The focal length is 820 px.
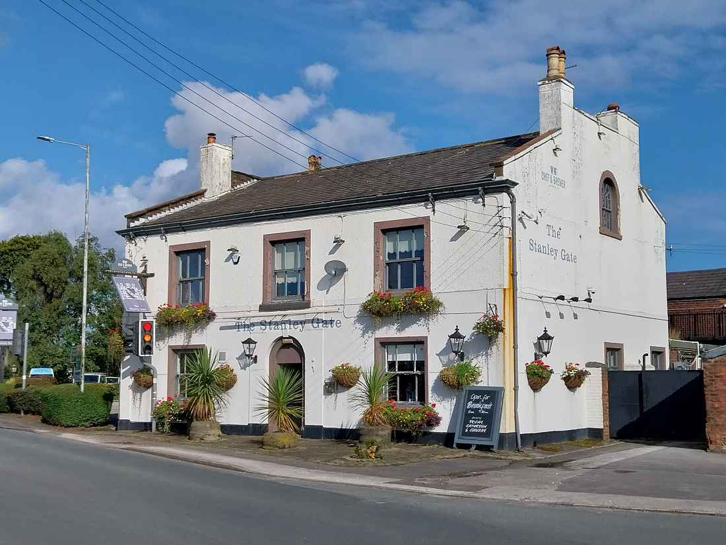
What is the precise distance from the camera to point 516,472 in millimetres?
16062

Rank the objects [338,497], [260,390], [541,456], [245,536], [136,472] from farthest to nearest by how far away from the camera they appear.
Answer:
[260,390]
[541,456]
[136,472]
[338,497]
[245,536]

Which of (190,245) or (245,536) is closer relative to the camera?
(245,536)

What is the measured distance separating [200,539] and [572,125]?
17.5 m

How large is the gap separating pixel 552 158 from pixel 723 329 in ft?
64.0

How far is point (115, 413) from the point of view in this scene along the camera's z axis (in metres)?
28.6

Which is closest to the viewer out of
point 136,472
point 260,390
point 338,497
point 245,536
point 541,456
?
point 245,536

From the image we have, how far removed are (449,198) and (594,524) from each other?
11559 millimetres

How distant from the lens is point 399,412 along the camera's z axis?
2042 cm

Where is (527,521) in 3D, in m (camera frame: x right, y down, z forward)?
(2.09, 3.16, 10.47)

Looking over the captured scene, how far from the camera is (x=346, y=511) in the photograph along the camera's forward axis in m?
11.0

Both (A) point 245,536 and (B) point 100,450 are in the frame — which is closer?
(A) point 245,536

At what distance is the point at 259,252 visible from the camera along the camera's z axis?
24.0 m

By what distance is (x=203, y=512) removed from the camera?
10.5 meters

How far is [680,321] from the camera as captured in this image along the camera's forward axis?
38.5m

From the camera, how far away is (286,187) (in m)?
26.7

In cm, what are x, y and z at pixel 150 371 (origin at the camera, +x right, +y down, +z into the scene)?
(-656, 306, 2552)

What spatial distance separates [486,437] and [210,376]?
798 centimetres

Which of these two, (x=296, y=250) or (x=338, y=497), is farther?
(x=296, y=250)

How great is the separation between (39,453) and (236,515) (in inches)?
341

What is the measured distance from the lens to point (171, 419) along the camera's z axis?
79.2ft

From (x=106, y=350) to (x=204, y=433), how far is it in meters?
29.5

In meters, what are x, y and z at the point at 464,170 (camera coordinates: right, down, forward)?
(2.69, -2.72, 21.94)
